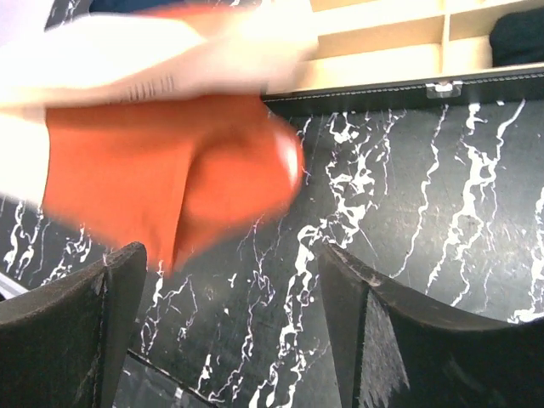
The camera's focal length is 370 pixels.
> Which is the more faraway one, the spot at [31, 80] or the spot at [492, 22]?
spot at [492, 22]
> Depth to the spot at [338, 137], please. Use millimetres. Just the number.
394
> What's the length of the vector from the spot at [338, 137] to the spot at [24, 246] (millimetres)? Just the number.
502
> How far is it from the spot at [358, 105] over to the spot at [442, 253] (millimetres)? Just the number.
162
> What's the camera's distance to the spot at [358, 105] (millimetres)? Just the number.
376
